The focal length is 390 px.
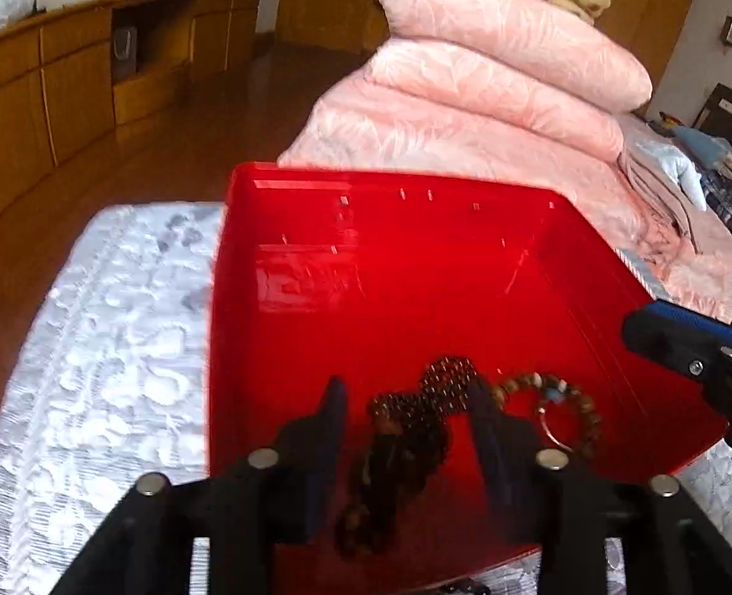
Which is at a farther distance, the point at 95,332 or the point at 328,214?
the point at 328,214

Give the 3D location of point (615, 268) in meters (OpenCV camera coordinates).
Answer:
(0.171, -0.020, 0.227)

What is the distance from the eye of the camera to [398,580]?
132 millimetres

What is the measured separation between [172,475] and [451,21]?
0.846 m

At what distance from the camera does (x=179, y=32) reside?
1514 mm

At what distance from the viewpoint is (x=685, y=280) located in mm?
656

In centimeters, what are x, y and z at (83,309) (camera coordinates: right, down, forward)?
(-18.8, 0.8, 20.5)

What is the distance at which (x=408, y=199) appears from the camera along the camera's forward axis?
0.266 metres

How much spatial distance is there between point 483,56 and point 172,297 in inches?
30.83

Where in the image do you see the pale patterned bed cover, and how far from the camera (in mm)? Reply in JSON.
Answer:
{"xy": [93, 359], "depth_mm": 183}

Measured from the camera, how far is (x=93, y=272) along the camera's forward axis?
0.226 m

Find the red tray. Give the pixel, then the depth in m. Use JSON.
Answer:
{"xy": [381, 284], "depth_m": 0.267}

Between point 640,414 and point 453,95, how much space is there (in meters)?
0.745

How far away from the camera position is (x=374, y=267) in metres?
0.277

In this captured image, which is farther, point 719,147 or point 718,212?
point 719,147

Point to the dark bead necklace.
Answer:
(406, 435)

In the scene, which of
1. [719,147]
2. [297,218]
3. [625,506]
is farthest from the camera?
[719,147]

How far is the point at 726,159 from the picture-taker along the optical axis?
0.763 metres

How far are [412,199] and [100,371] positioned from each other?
0.233m

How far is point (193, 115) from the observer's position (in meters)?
1.579
